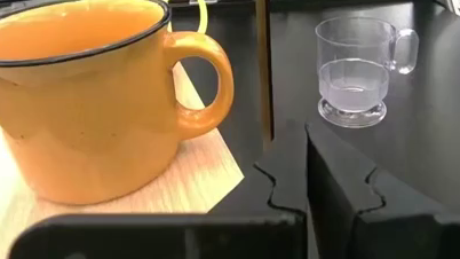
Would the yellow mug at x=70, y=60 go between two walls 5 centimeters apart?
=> No.
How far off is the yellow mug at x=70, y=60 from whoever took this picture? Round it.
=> 17 centimeters.
